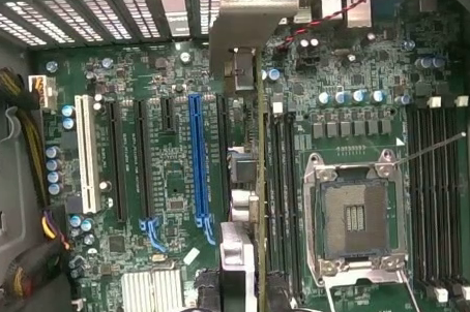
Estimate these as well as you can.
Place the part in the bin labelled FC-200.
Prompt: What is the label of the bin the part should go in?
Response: FC-200

Prompt: Please estimate how far the green motherboard at pixel (145, 97) lies from the processor socket at pixel (354, 214). Measure in cm. A rough figure will do. Leave out the unit.
Response: 18

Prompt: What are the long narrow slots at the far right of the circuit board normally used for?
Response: They are normally used for holding memory modules.

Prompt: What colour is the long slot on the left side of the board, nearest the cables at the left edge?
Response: White

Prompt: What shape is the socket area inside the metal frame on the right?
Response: Roughly square

Prompt: Do you know how wide the processor socket at pixel (354, 214) is, in cm? A rough figure will do. Leave out the unit.
Response: 8

Prompt: What's the distance to the green motherboard at pixel (145, 97) from the camera position, in cm? A rough figure will do. Leave out the unit.
Response: 31

